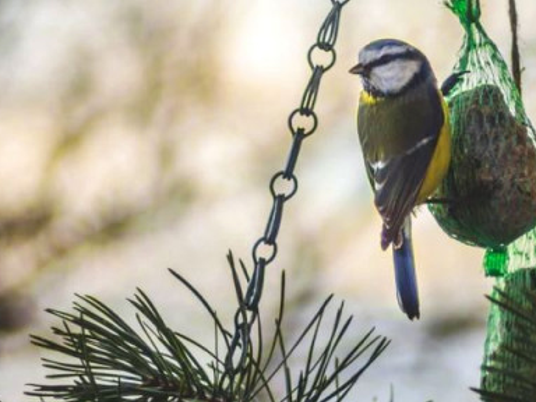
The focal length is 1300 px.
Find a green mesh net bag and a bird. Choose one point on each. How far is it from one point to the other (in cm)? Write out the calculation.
Green mesh net bag: pixel (492, 150), depth ≈ 52.4 cm
Bird: pixel (402, 147), depth ≈ 49.8 cm
Gap in the image plane ≈ 3.6 cm
Depth gap = 52.4 − 49.8 = 2.6 cm
Distance = √(gap in the image plane² + depth gap²) = √(3.6² + 2.6²) = 4.4 cm
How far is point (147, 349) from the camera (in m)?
0.389
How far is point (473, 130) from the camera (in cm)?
53.2
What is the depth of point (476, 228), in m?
0.512
